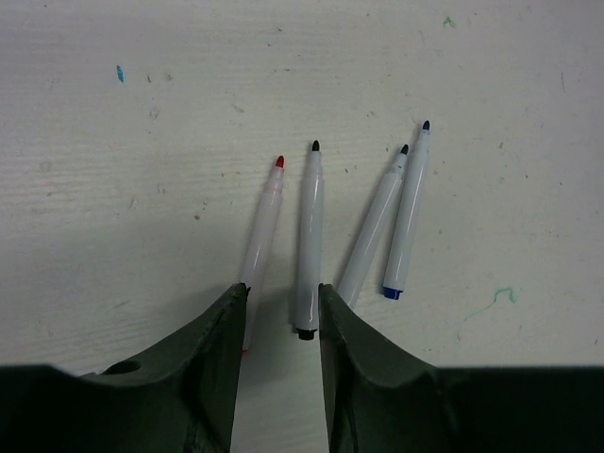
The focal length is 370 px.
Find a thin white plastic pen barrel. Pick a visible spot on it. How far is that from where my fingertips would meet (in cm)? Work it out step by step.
Where the fingertips would meet: pixel (287, 290), depth ≈ 14.8 cm
Thin white plastic pen barrel: pixel (311, 209), depth ≈ 16.7 cm
Ahead = object depth - fingertip depth = 16.7 - 14.8 = 1.9 cm
Right of the fingertips ≈ 1.0 cm
Down from the fingertips ≈ -3.3 cm
Distance = √(ahead² + right² + down²) = √(1.9² + 1.0² + (-3.3)²) = 3.9 cm
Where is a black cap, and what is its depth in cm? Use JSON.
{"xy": [307, 335], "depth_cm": 16.5}
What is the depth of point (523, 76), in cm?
20.0
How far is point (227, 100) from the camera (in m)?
0.16
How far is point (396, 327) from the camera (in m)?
0.18
